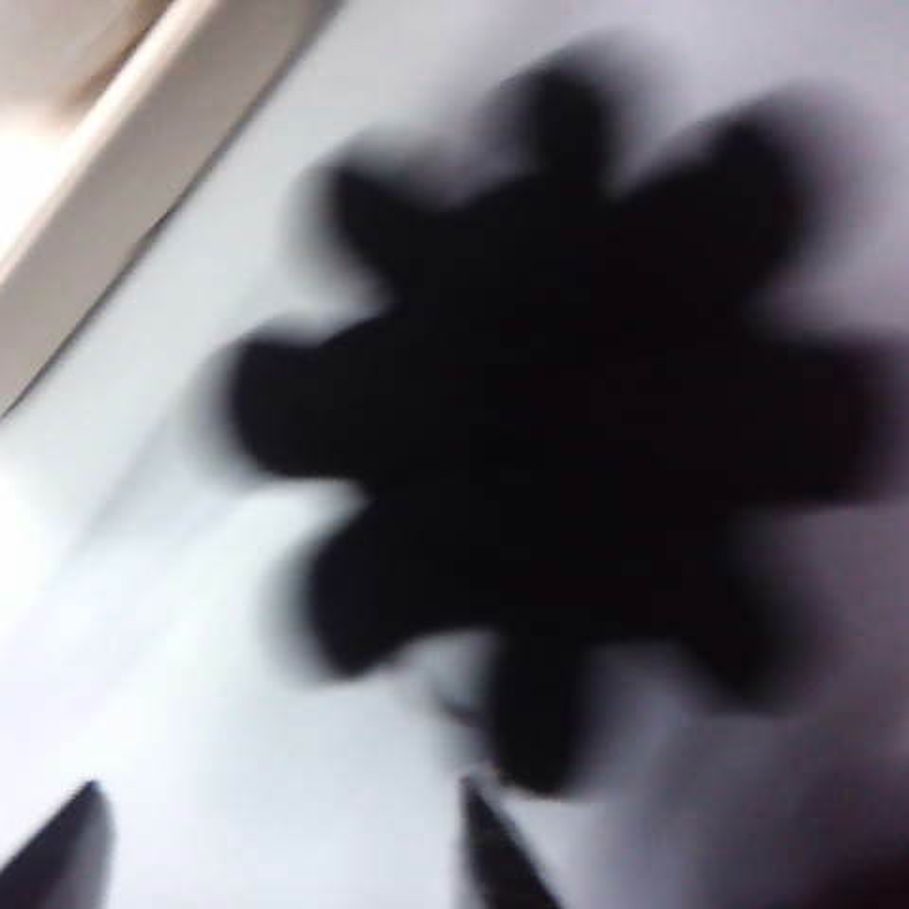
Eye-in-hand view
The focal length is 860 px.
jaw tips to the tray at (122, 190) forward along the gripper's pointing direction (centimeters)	10
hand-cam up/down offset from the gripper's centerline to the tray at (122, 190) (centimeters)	up 4
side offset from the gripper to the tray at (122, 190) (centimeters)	left 4
